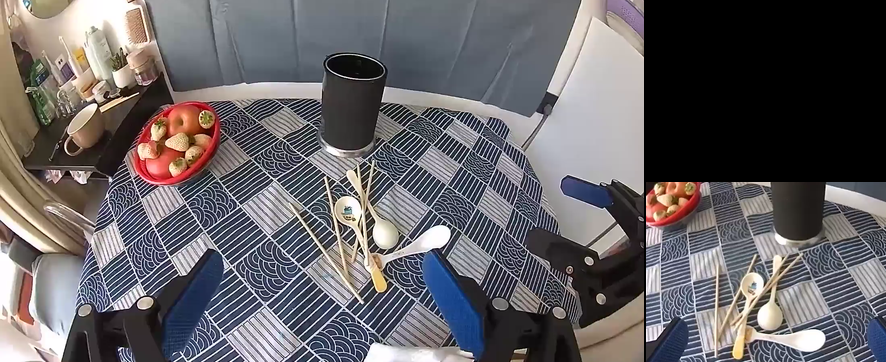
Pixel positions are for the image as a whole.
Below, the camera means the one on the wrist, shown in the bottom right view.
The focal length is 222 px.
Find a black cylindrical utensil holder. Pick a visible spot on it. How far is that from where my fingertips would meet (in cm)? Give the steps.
Where the fingertips would meet: at (776, 318), depth ~ 12.9 cm
Black cylindrical utensil holder: at (798, 196), depth ~ 37.5 cm
Forward = object depth - fingertip depth = 37.5 - 12.9 = 24.6 cm
Right of the fingertips ~ 4.0 cm
Down from the fingertips ~ -14.2 cm
Total distance = sqrt(forward**2 + right**2 + down**2) = sqrt(24.6**2 + 4.0**2 + (-14.2)**2) = 28.7 cm
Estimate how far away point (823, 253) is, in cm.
44.5
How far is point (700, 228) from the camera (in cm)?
52.2
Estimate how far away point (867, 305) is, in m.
0.362
